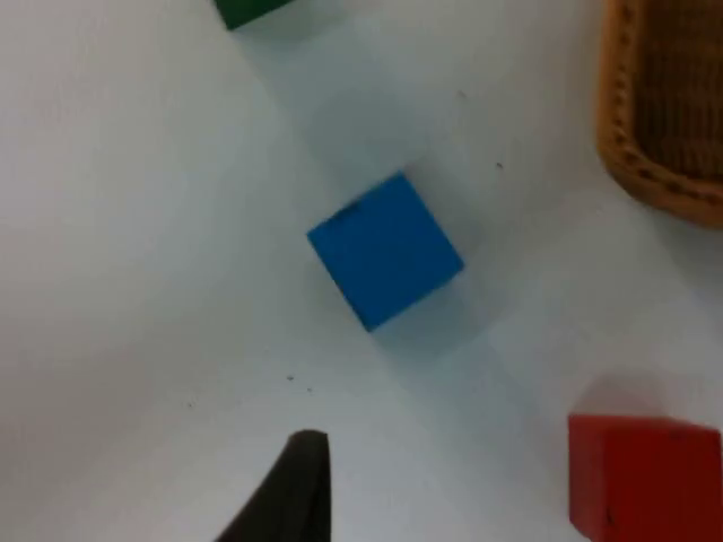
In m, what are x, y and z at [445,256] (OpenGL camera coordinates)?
(0.036, 0.014, -0.286)

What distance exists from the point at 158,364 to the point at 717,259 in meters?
0.27

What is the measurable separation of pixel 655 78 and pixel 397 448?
8.55 inches

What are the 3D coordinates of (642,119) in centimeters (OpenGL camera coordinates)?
(13.5, 8.2, -33.3)

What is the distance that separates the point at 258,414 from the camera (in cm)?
33.1

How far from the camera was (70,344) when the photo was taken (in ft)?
1.10

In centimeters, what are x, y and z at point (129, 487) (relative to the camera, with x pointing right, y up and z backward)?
(-10.9, -9.3, -32.8)

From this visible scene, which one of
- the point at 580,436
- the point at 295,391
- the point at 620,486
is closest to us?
the point at 620,486

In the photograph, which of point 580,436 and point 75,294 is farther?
point 75,294

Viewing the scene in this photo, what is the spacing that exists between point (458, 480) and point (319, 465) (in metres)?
0.24

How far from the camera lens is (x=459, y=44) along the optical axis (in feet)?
1.14

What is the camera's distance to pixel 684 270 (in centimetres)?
33.5

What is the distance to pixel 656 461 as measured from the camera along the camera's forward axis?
0.908 ft

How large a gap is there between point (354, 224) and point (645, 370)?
0.523 feet

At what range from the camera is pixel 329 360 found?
0.33m

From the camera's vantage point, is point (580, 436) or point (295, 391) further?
point (295, 391)

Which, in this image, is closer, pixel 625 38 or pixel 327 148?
pixel 625 38

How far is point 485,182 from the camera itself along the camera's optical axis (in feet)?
1.12

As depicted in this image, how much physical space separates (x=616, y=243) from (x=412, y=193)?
11.4 cm

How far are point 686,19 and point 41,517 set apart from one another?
1.281 ft

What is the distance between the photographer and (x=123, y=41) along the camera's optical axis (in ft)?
1.15

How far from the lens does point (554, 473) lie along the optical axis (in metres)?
0.33

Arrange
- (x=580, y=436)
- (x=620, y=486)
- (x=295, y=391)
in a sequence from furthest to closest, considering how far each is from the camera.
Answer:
(x=295, y=391) → (x=580, y=436) → (x=620, y=486)
